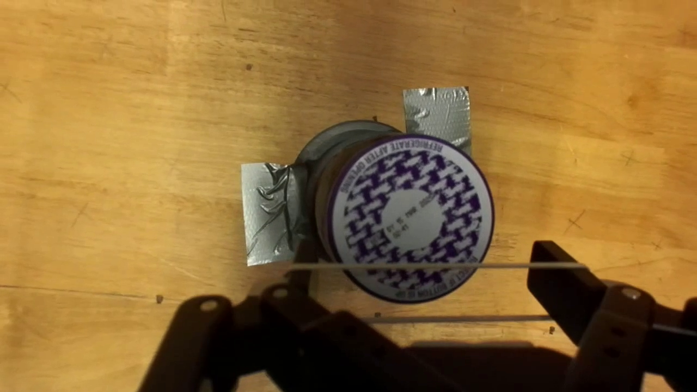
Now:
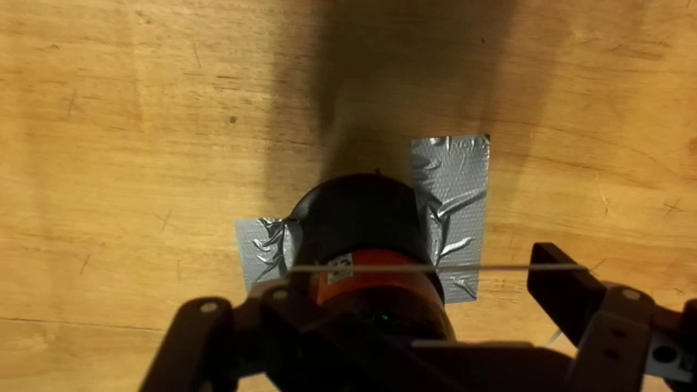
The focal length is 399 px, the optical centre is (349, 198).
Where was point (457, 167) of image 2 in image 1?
[443, 117]
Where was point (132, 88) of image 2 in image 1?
[163, 35]
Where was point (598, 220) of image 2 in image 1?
[570, 171]
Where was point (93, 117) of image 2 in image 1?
[123, 60]
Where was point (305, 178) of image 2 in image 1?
[310, 123]
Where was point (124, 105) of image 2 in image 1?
[153, 51]
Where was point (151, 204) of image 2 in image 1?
[162, 147]
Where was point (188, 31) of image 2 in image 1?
out of view
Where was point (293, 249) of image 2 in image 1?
[297, 194]
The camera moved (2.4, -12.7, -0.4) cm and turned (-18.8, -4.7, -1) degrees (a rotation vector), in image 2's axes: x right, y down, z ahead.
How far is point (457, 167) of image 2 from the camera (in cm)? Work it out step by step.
In image 1: (443, 117)
Lens distortion: small
With the camera's turn undone = (443, 117) rotated by (18.8, 4.7, 1) degrees = (497, -37)
Parallax in y = -37 − 167 = -204 px
Pixels from centre = -37 − 198 = -235 px
Depth = (focal length × move down − pixels from centre × move ahead) ÷ parallax = (399 × (-12.7) − (-235) × (-0.4)) ÷ (-204) = (-5067.3 − 94) ÷ (-204) = -5161.3 ÷ (-204) = 25.3 cm
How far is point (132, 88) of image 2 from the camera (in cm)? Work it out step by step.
In image 1: (163, 35)
Lens distortion: small
With the camera's turn undone = (163, 35) rotated by (18.8, 4.7, 1) degrees = (170, -142)
Parallax in y = -142 − 88 = -230 px
Pixels from centre = -142 − 198 = -340 px
Depth = (focal length × move down − pixels from centre × move ahead) ÷ parallax = (399 × (-12.7) − (-340) × (-0.4)) ÷ (-230) = (-5067.3 − 136) ÷ (-230) = -5203.3 ÷ (-230) = 22.6 cm
